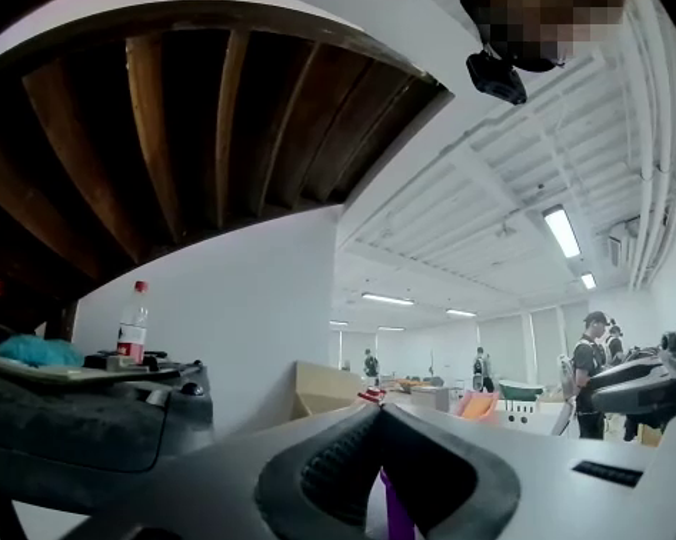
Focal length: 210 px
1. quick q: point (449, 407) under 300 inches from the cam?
yes
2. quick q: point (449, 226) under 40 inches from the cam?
no
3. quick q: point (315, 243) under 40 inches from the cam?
no
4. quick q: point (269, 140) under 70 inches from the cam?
yes
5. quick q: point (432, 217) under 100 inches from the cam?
yes
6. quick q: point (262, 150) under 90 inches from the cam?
yes
